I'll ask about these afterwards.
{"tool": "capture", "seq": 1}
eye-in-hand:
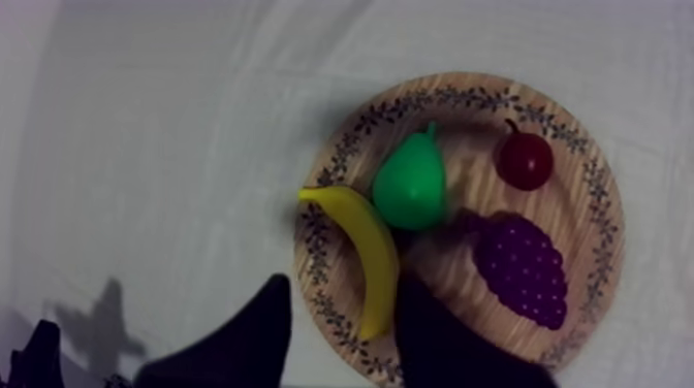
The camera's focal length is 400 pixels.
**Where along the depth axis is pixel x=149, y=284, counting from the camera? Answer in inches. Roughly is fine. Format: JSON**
{"estimate_in": 17}

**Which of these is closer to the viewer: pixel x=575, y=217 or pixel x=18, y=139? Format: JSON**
{"estimate": "pixel x=575, y=217"}

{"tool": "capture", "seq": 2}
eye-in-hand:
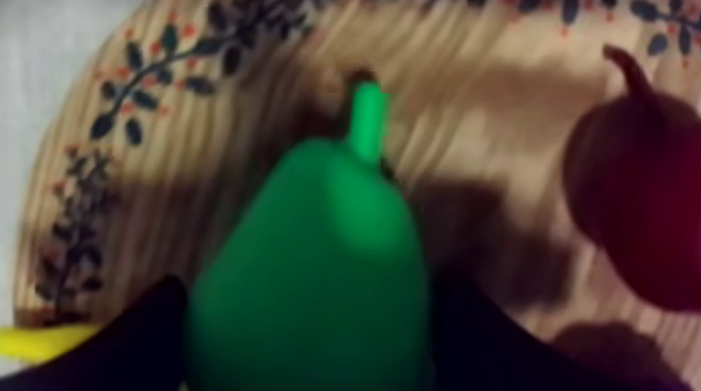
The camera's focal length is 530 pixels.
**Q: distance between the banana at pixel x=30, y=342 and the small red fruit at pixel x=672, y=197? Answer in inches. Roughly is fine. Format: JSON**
{"estimate_in": 7}

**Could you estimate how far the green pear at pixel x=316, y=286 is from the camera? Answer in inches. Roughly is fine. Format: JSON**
{"estimate_in": 4}

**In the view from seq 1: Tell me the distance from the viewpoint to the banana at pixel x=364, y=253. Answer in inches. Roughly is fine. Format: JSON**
{"estimate_in": 13}

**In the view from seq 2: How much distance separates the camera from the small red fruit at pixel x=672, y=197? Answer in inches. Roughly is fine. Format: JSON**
{"estimate_in": 4}

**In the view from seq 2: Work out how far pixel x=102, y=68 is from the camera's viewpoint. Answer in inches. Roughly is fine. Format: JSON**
{"estimate_in": 5}

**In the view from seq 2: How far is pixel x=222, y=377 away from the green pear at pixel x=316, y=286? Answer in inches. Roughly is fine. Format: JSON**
{"estimate_in": 1}

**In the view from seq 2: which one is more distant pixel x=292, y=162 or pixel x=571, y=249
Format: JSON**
{"estimate": "pixel x=571, y=249"}

